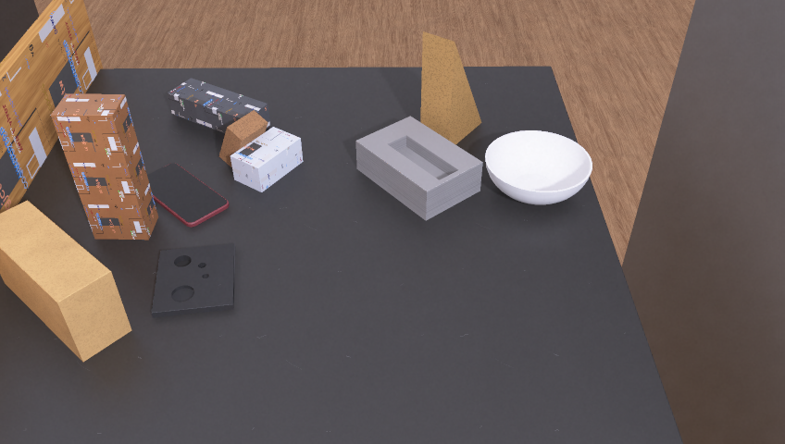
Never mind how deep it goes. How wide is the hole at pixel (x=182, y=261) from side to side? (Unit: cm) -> 2
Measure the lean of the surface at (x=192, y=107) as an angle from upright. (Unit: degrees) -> 0
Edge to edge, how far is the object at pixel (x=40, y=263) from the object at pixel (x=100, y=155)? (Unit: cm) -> 6
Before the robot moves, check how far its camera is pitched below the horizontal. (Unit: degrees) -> 40
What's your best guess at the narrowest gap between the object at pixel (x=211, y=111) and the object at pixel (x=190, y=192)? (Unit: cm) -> 11
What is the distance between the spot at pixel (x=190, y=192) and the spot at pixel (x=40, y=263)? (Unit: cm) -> 28
